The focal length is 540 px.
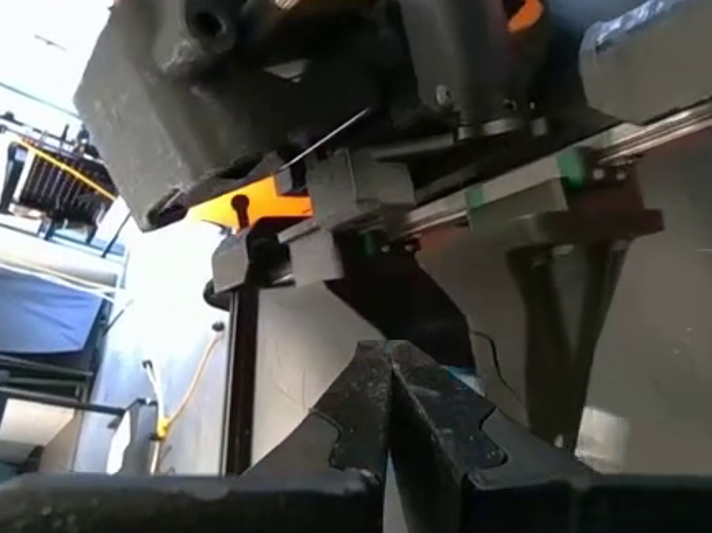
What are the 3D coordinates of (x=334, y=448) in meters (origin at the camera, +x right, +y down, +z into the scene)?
(-0.003, 0.022, 0.063)

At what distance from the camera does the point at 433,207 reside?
156mm

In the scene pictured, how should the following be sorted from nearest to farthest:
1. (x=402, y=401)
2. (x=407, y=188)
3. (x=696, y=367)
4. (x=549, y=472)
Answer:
(x=549, y=472)
(x=402, y=401)
(x=407, y=188)
(x=696, y=367)

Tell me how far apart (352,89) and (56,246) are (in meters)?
4.348

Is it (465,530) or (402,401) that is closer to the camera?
(465,530)

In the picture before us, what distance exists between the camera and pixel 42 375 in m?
3.642

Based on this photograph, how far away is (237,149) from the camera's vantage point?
11.7 cm

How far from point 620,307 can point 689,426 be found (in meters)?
0.066

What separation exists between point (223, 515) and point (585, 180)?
11.6 cm

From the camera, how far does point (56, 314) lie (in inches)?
153.94

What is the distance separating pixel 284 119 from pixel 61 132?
97.93 inches

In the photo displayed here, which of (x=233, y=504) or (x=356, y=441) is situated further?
(x=356, y=441)

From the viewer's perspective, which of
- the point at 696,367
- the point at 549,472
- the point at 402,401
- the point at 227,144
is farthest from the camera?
the point at 696,367

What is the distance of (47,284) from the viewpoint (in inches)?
158.78

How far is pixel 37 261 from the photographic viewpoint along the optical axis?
385.0 cm

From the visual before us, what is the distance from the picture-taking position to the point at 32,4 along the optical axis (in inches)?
111.23

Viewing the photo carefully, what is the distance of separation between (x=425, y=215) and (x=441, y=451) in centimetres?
10.2

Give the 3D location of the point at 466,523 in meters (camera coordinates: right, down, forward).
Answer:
(0.012, 0.029, 0.059)

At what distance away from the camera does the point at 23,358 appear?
3617 millimetres

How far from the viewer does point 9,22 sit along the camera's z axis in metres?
2.837

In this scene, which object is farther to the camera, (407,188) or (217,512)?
(407,188)

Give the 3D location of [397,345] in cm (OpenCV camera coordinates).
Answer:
(0.8, 1.5, 10.1)

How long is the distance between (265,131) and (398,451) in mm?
74
